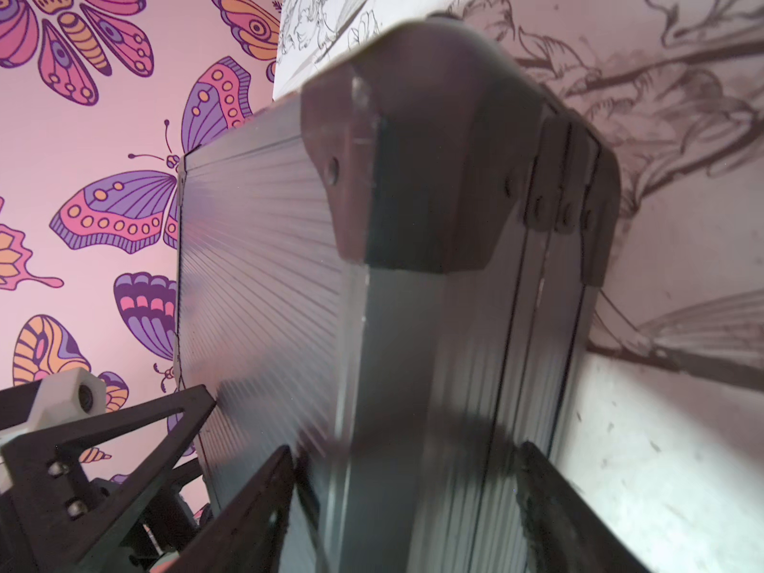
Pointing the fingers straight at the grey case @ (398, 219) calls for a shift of 0.2 cm to the left and 7.2 cm up.
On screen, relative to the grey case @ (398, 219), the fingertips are lower.
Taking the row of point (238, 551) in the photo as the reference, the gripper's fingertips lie above it.
